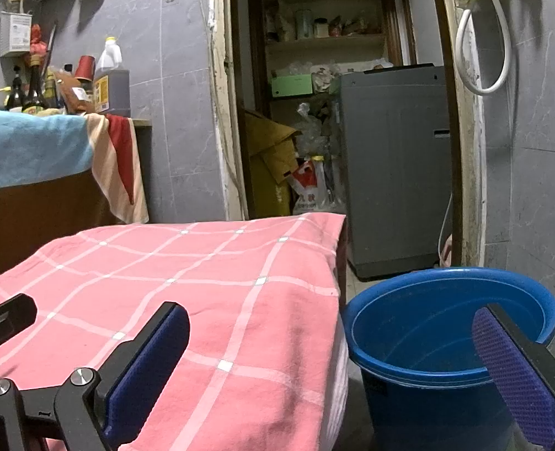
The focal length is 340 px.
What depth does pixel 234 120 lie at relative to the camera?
95.0 cm

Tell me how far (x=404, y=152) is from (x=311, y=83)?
0.950 metres

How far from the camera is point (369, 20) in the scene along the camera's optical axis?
6.149 feet

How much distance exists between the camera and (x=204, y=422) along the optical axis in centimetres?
19.2

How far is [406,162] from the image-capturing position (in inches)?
48.36

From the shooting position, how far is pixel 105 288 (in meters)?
0.347

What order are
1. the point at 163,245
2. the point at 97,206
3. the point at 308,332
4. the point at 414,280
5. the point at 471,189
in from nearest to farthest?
the point at 308,332, the point at 414,280, the point at 163,245, the point at 97,206, the point at 471,189

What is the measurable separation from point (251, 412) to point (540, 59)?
2.980 feet

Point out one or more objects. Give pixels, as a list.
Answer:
- blue bucket (441, 369)

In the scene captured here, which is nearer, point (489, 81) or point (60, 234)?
point (60, 234)

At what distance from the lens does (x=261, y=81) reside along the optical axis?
2010mm

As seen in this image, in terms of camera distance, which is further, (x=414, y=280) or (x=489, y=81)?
(x=489, y=81)

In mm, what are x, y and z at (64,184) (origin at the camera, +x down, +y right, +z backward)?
(-73, -428, -577)

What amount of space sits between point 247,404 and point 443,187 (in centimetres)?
126.2

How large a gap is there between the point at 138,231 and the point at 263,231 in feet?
0.787

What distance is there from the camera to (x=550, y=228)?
643mm

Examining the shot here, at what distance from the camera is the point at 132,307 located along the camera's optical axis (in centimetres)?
30.7

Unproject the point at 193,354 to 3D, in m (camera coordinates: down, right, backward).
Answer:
(0.100, -0.068, -0.246)
